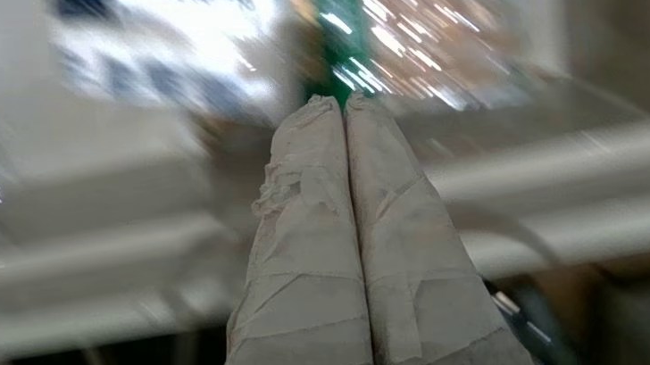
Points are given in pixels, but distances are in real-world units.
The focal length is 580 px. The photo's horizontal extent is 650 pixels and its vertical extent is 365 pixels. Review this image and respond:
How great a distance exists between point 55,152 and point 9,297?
18.0 centimetres

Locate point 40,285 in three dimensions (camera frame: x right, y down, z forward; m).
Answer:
(-0.164, 0.059, 0.328)

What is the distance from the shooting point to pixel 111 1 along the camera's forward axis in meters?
0.362

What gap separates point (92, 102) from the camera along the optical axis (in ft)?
1.487

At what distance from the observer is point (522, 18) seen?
39.7 centimetres

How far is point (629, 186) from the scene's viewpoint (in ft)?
0.950

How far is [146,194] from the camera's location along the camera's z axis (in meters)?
0.415

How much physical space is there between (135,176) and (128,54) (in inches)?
4.36

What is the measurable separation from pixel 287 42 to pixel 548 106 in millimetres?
173

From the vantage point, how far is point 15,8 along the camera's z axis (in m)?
0.421

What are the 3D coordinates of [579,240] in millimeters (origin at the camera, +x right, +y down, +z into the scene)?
(118, 26, 275)

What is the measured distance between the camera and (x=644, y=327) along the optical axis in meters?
0.766

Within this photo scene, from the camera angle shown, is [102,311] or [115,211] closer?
[102,311]

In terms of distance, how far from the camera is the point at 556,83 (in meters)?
0.409

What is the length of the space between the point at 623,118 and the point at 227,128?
268mm

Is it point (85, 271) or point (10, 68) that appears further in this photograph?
point (10, 68)

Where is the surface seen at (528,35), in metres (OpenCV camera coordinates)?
(0.140, -0.103, 0.400)

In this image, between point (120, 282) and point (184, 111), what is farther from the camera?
point (184, 111)

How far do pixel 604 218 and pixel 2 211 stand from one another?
1.392 feet

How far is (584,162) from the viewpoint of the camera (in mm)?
317

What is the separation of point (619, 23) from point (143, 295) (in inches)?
12.23
